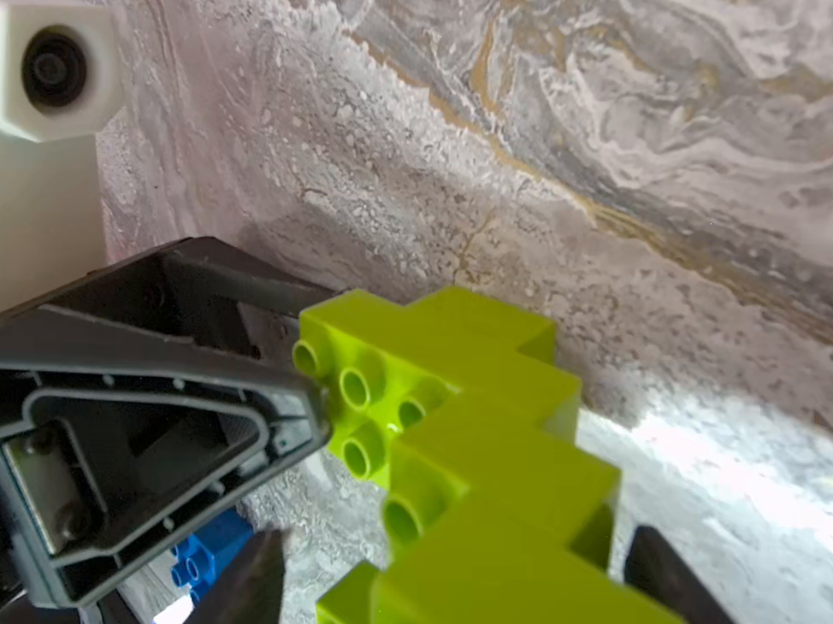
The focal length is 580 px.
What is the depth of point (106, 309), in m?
0.166
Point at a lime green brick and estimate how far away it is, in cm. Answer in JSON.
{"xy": [464, 453], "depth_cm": 9.5}
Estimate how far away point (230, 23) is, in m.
0.194
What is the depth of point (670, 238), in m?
0.117
